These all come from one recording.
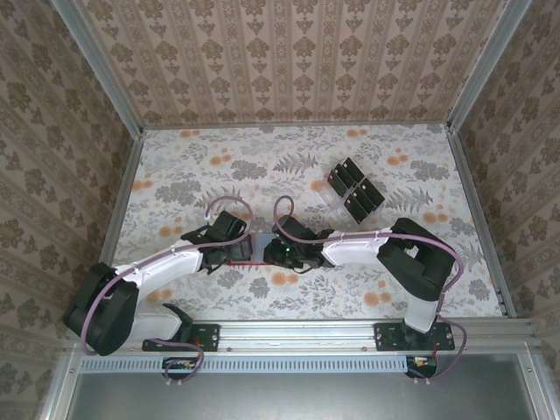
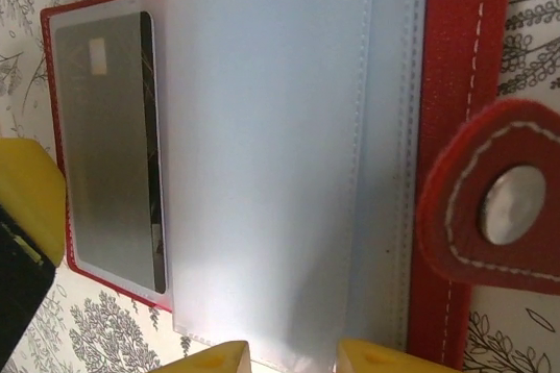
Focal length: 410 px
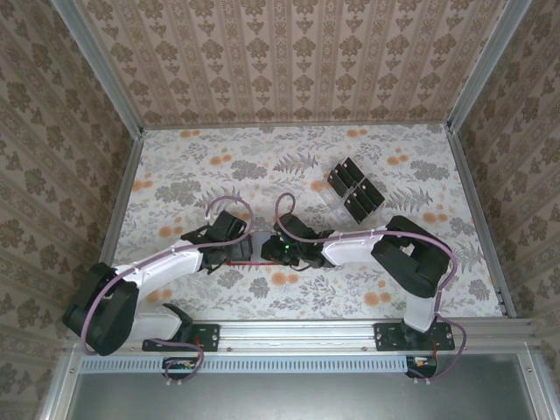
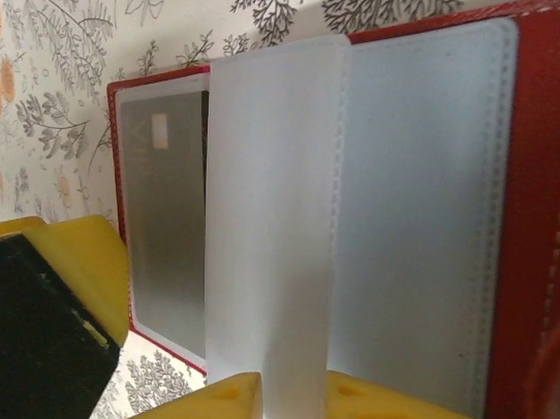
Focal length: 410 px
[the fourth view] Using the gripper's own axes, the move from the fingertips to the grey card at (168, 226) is 4.2 centimeters to the left, 1.4 centimeters up and 6.3 centimeters forward.
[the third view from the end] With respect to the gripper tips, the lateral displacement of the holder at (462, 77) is 3.0 centimeters to the right.
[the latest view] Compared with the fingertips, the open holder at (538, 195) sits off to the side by 4.1 centimeters to the right.
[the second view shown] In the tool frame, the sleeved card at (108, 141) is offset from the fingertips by 6.1 centimeters to the left, 3.3 centimeters up and 6.3 centimeters forward.
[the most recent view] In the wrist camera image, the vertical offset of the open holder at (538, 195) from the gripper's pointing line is 5.0 centimeters up.
